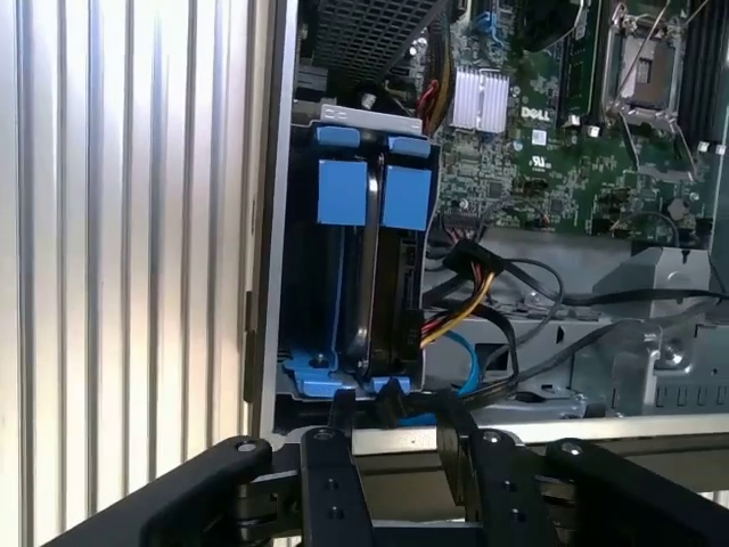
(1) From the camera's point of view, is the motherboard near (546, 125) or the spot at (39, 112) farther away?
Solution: The motherboard near (546, 125).
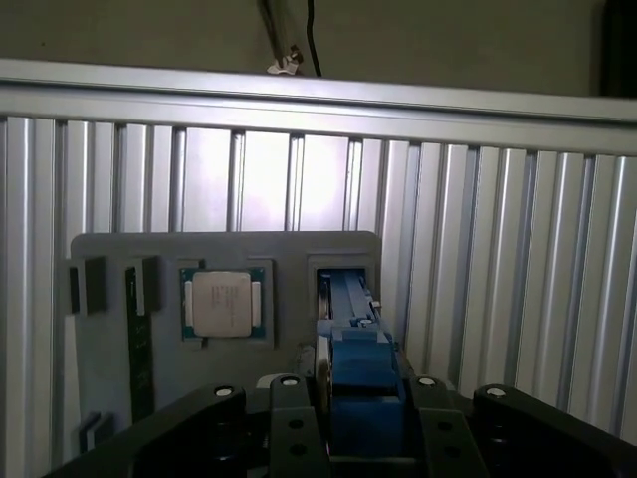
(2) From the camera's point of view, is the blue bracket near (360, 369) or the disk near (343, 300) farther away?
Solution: The disk.
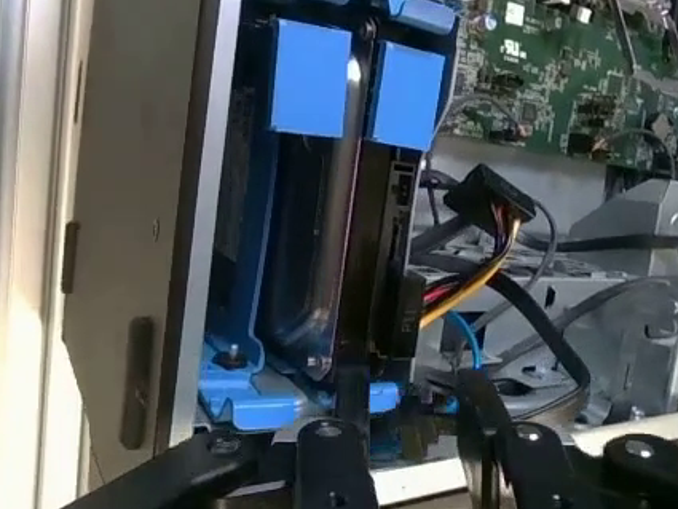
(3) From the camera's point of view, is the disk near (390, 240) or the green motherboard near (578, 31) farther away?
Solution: The green motherboard.
